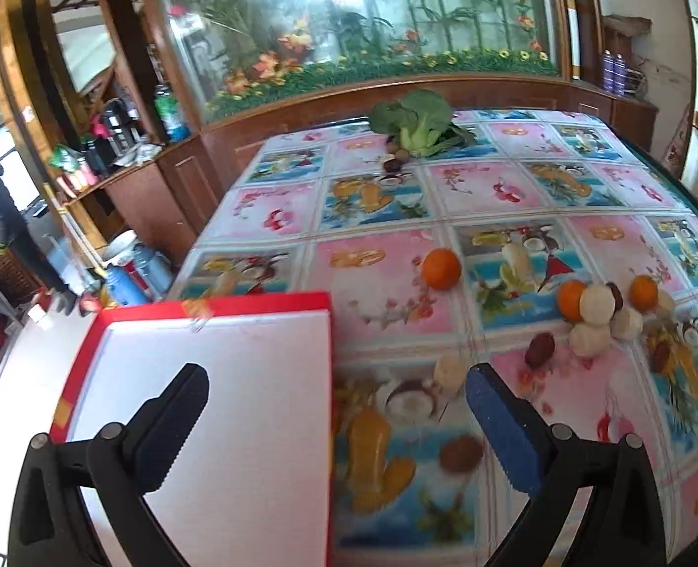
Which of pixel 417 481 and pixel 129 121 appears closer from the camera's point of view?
pixel 417 481

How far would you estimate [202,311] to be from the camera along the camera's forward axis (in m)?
0.246

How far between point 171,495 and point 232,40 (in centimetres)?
149.2

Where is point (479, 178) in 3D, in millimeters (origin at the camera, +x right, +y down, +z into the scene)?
(173, -137, 359)

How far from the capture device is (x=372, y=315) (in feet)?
0.805

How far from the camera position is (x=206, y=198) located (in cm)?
137.0

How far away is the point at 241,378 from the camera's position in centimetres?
21.3

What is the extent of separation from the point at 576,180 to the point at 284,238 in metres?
0.412

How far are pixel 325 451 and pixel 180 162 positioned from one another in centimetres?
144.8

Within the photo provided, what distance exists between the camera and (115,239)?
1515mm

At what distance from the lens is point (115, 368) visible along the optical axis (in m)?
0.226

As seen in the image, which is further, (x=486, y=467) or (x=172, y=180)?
(x=172, y=180)

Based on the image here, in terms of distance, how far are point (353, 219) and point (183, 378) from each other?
281mm

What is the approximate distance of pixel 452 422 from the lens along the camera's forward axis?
172 mm

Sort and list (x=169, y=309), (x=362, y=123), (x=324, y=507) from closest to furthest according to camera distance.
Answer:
1. (x=324, y=507)
2. (x=169, y=309)
3. (x=362, y=123)

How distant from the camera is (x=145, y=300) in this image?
143.3cm

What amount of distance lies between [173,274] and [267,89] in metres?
1.090

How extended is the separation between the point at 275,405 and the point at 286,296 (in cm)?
8.5

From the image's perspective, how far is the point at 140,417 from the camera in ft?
0.215

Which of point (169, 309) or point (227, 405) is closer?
point (227, 405)

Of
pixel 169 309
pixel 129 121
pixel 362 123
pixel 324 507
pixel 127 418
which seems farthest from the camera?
pixel 129 121

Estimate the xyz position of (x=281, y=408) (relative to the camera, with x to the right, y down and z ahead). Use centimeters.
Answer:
(-4.5, 8.6, 19.3)

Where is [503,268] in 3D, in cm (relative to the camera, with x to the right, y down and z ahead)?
(14.0, -1.3, 25.1)
